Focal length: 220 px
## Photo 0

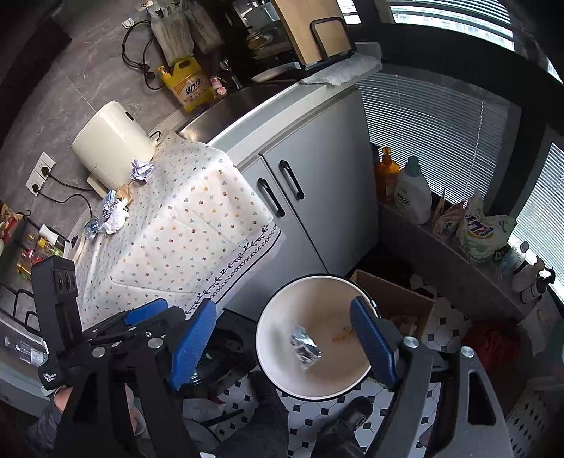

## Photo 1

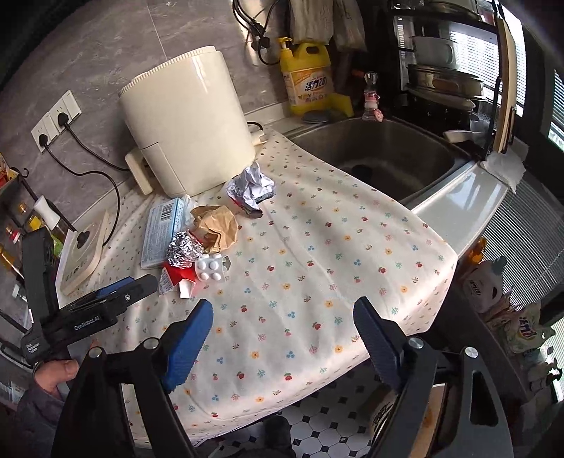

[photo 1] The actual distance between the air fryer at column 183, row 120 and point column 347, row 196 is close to 27 centimeters.
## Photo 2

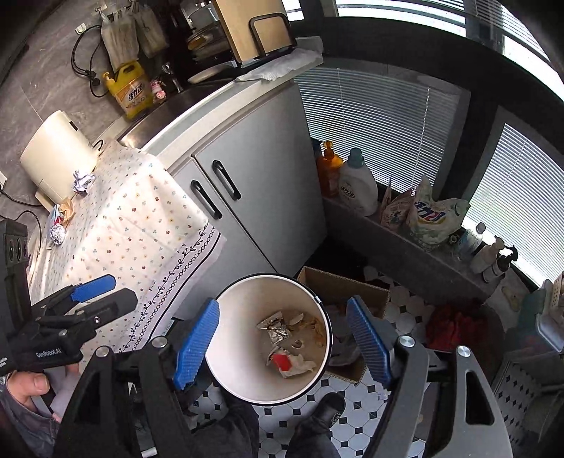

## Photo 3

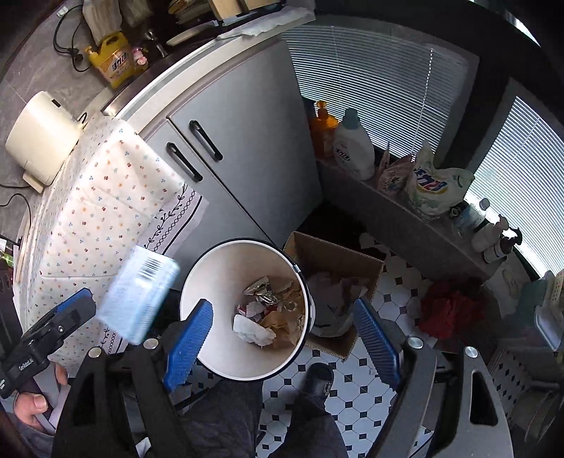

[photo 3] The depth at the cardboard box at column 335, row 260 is 66 centimeters.
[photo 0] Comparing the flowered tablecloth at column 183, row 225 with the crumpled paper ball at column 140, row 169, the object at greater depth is the crumpled paper ball.
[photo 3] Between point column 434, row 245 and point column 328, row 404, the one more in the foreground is point column 434, row 245.
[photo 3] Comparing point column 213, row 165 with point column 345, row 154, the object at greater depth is point column 345, row 154.
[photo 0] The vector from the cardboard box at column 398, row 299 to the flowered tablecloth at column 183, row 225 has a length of 64 centimeters.
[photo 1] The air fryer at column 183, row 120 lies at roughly 27 centimeters from the camera.
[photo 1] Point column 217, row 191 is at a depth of 37 centimeters.
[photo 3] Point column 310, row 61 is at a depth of 50 centimeters.
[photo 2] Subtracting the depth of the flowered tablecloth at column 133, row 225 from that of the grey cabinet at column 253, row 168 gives 19 centimeters.
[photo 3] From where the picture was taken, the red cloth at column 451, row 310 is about 61 centimeters away.
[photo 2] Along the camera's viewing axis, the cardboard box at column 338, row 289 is 67 centimeters out.
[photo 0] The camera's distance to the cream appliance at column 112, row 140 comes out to 42 centimeters.
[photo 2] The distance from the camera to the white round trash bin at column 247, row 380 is 38 centimeters.
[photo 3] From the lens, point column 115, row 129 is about 23 centimeters away.
